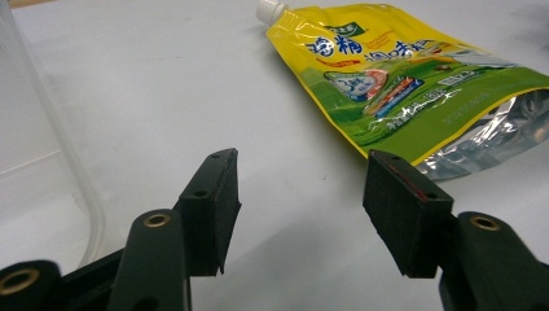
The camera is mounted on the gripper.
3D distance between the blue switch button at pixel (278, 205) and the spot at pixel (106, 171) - Not in frame
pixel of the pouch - (416, 78)
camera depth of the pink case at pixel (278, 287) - No pink case in this image
